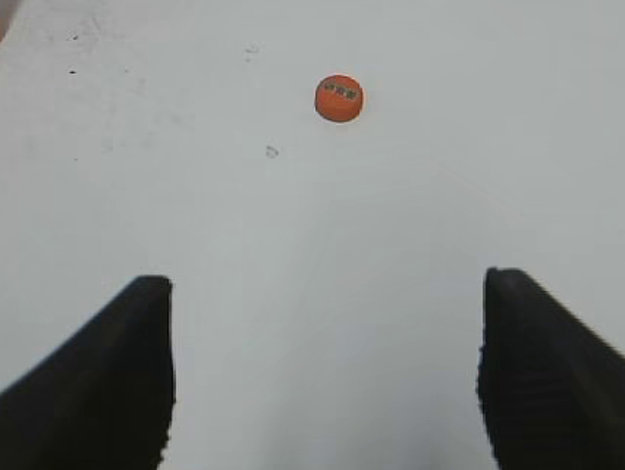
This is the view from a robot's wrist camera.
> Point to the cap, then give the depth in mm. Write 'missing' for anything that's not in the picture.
[339, 97], 418 mm
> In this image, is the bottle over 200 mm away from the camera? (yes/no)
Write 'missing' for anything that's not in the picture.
missing
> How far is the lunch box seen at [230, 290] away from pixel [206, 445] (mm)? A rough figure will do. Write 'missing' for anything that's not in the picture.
missing
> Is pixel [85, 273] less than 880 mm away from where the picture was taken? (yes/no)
Yes.
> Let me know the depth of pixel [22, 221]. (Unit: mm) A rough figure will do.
378
